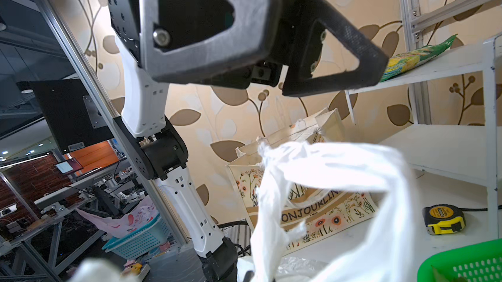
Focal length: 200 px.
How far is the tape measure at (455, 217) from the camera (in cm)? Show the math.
Real size ≈ 5.6 cm
Endpoints: (454, 206), (457, 232)
Size in the image = √((457 − 454)² + (232 − 206)²) = 26 px
Distance = focal length × real size ÷ size in the image = 200 × 5.6 ÷ 26 = 43.1 cm
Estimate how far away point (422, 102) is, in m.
0.68
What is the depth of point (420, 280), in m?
0.29
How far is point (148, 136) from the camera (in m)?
0.38
